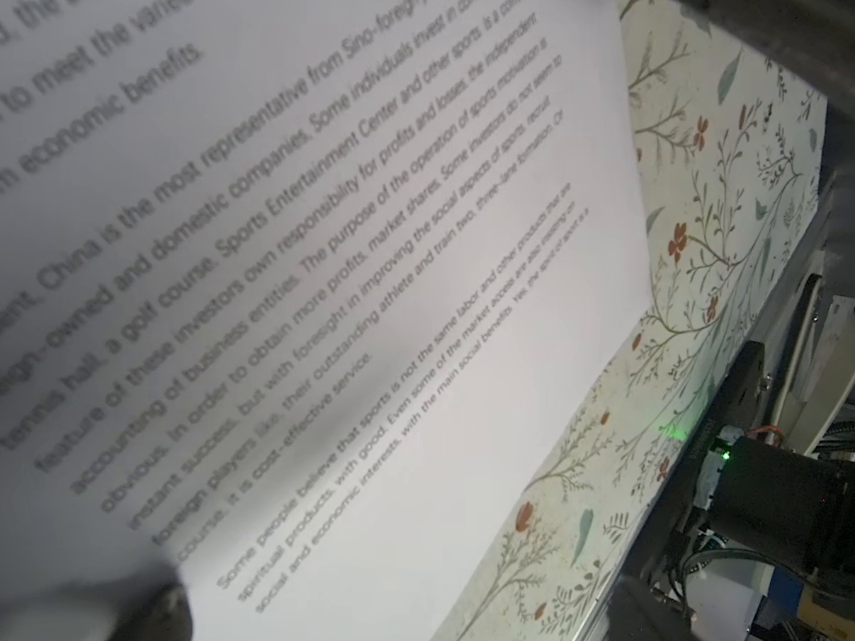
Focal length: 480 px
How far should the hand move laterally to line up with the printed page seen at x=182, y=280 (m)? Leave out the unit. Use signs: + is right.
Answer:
-0.036
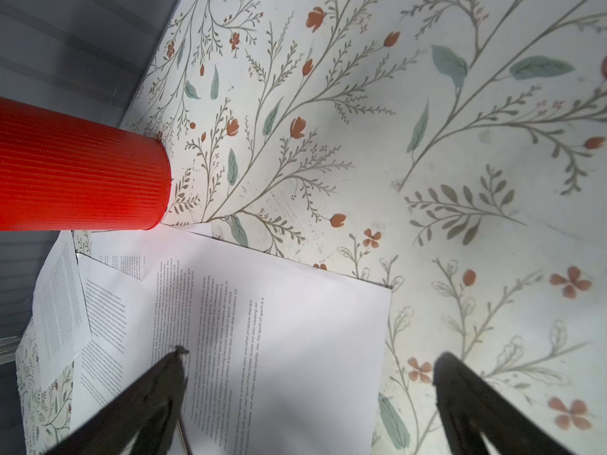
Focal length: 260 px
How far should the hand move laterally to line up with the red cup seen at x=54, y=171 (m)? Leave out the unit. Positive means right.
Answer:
-0.206
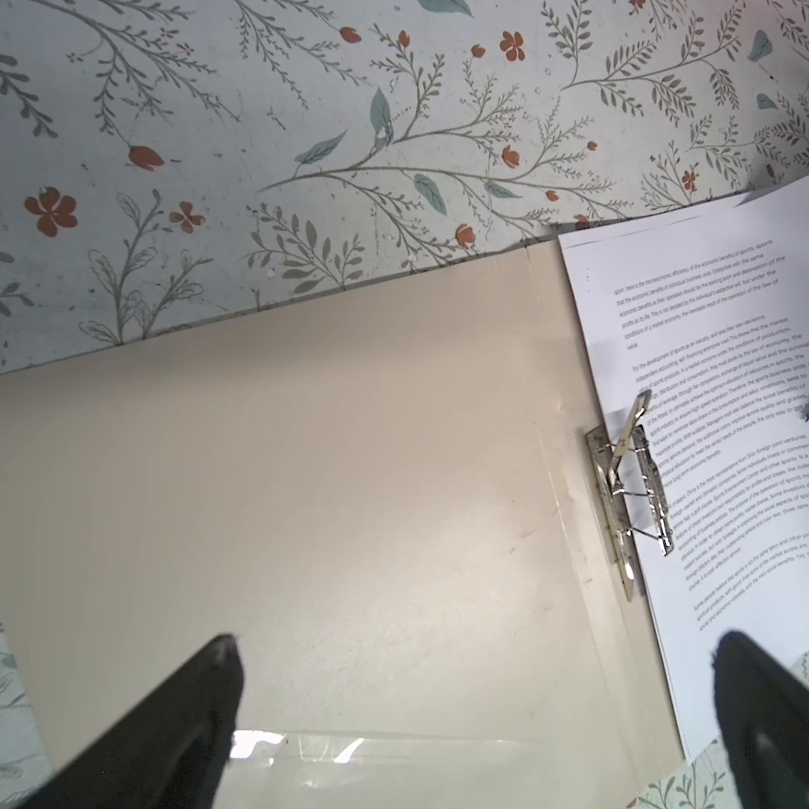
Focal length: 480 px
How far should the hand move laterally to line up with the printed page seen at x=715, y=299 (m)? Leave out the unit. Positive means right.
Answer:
0.166
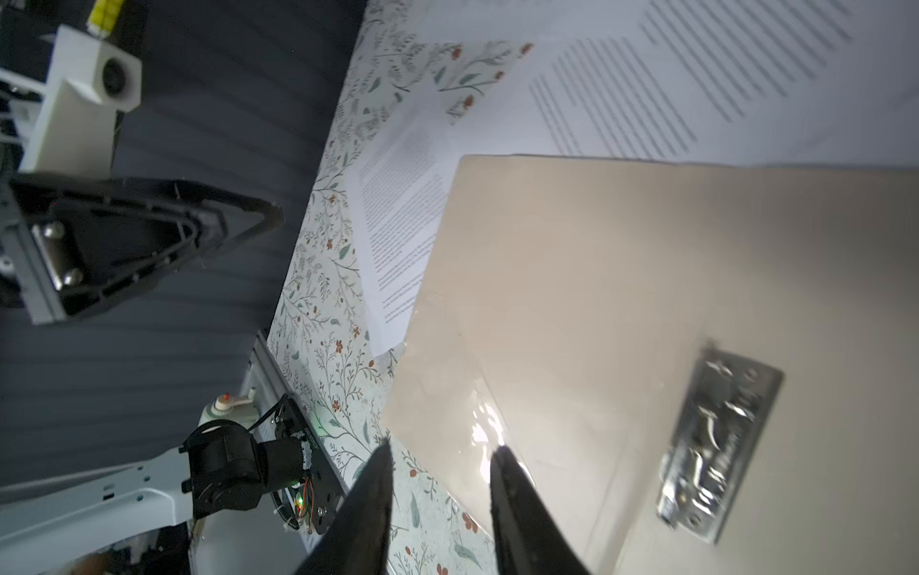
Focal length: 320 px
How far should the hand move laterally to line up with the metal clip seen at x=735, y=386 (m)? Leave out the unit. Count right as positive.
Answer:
0.172
